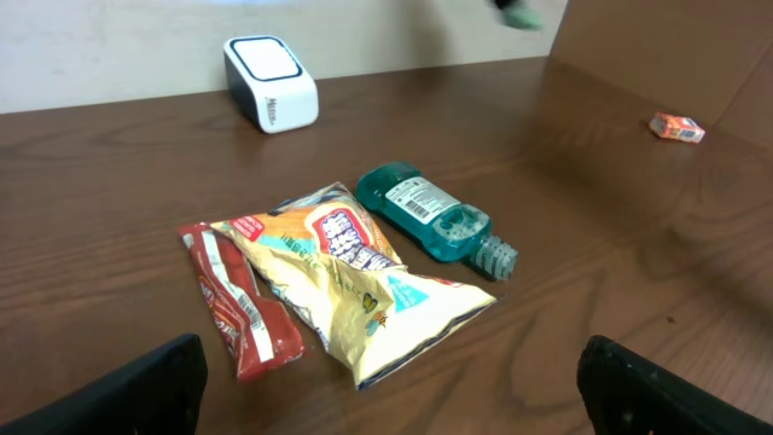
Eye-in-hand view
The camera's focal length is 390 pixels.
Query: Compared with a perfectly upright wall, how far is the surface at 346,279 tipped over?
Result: 23 deg.
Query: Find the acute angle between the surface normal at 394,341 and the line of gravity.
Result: 67 deg.
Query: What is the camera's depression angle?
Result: 39 deg.
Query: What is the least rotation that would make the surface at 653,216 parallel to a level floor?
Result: 0 deg.
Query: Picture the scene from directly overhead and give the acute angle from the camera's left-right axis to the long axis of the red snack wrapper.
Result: 56 deg.
